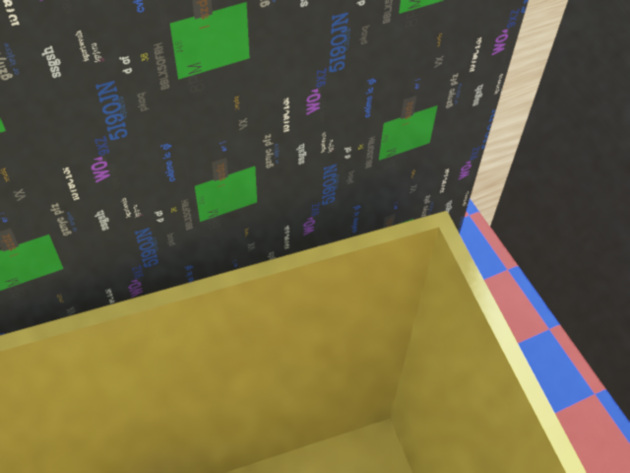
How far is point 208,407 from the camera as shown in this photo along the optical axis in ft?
1.104

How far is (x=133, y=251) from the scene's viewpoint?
0.888ft

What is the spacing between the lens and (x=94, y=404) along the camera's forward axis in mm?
302

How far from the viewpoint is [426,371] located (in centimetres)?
33.9

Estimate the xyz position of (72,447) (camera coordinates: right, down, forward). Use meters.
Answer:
(-0.093, 0.081, 0.324)

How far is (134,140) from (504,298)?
0.936 feet

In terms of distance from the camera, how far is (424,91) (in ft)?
0.884

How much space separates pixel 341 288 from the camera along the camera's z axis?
294mm

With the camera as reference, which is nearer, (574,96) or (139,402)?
(139,402)

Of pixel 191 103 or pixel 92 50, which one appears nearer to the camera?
pixel 92 50

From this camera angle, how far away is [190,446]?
1.192ft

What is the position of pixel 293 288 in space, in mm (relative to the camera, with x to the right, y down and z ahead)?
(-7, 17, 282)

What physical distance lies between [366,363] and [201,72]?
0.172 metres

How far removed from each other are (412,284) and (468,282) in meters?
0.042

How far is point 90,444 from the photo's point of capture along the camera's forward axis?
327 mm

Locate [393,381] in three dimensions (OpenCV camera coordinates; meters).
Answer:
(0.035, 0.065, 0.382)

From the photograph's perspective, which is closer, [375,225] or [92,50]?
[92,50]

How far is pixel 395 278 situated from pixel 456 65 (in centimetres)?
7.9

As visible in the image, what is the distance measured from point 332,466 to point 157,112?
9.27 inches

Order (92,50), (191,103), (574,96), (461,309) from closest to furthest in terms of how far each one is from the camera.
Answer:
(92,50), (191,103), (461,309), (574,96)

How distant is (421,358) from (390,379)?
0.042 meters

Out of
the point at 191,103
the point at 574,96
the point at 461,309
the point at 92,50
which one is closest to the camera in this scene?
the point at 92,50

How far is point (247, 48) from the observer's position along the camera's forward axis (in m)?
0.222
